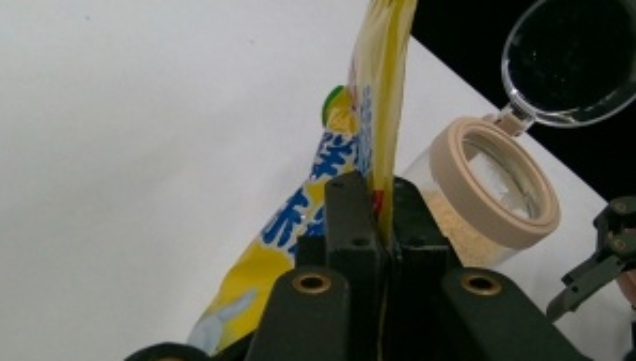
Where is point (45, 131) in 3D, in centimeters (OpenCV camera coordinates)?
(-13.9, -2.5, 23.8)

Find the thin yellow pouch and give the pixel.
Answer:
(380, 110)

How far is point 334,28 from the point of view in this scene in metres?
0.45

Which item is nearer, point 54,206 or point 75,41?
point 54,206

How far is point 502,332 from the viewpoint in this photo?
6.1 centimetres

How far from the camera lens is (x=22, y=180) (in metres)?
0.22

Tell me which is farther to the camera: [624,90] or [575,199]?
[575,199]

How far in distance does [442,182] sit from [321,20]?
0.886ft

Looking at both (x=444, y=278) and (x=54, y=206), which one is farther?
(x=54, y=206)

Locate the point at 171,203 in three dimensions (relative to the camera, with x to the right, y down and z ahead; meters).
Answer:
(-0.078, 0.013, 0.248)

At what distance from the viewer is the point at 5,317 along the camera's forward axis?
7.05 inches

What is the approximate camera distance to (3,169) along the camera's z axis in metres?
0.22

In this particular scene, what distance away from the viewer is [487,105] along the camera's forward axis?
52.1 centimetres

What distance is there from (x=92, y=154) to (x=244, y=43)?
0.550 feet

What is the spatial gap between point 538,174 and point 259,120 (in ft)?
0.60

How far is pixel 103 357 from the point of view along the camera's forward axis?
0.19 m

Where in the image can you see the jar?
(491,189)

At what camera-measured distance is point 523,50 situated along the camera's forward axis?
10.67 inches

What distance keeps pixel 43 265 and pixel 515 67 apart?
0.880ft
